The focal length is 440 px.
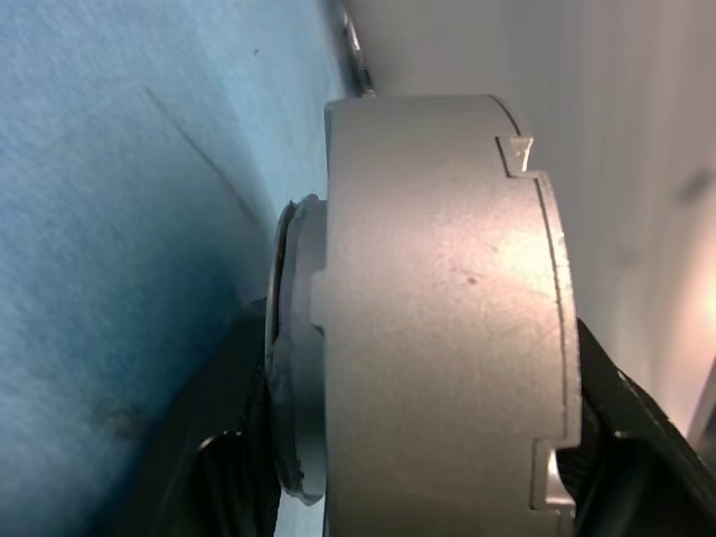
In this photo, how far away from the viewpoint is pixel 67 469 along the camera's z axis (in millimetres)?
63

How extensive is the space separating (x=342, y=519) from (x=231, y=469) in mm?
18

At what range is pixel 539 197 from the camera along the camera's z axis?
6.6cm

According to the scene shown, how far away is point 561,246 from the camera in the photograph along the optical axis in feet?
0.21

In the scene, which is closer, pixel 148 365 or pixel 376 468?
pixel 376 468

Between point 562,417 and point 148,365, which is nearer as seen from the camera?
point 562,417

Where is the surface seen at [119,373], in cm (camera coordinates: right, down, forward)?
(-4.0, 1.7, 7.4)

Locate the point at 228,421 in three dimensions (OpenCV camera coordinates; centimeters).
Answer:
(-1.9, 2.2, 6.4)

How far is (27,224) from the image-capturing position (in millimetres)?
67

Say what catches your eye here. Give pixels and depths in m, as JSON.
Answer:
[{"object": "housing", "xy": [436, 324], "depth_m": 0.060}]

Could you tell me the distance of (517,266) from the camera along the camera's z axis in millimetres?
61

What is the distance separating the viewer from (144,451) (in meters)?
0.07

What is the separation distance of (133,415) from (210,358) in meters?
0.02

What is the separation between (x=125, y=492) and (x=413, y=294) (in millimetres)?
53

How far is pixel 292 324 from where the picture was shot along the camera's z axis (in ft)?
0.23

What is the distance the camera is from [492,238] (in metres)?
0.06

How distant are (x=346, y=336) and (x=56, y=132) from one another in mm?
62
